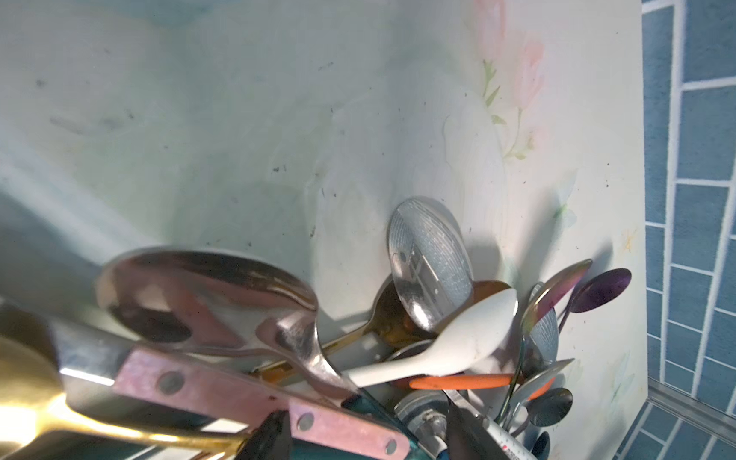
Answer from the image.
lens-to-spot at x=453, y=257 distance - 13.3 centimetres
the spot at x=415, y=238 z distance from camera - 12.7 centimetres
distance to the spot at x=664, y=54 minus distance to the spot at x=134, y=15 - 13.9 centimetres
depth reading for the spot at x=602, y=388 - 36.5 centimetres
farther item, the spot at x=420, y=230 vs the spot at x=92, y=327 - the spot at x=420, y=230
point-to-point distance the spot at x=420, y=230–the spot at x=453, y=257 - 2.1 centimetres
